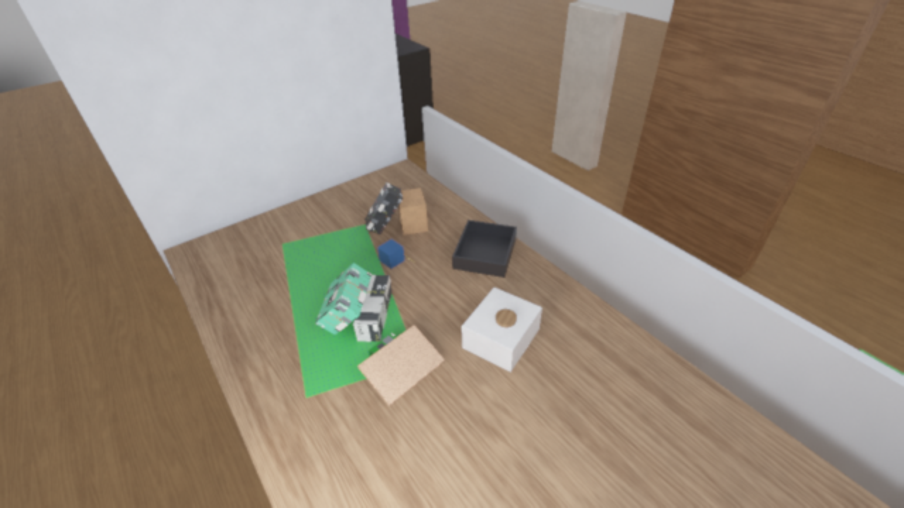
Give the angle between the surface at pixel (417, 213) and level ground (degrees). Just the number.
89

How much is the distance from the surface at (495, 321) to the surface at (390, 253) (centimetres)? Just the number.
31.6

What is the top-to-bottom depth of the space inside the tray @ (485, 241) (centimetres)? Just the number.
3.3

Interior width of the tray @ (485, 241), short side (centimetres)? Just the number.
11.2

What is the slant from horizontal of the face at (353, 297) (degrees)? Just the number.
44

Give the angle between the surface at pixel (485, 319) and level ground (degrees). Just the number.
0

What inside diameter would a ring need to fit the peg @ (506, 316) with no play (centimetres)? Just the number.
4.0

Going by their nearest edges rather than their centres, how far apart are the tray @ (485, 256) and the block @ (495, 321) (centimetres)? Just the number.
9.8

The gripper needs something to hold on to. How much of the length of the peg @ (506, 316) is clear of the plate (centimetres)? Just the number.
0.8

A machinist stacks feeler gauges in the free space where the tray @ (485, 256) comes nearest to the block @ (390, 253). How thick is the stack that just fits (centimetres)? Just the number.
11.6

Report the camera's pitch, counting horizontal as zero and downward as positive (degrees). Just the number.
41

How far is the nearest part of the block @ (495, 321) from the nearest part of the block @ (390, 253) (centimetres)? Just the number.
25.3

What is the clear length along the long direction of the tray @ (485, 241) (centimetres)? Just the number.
13.4

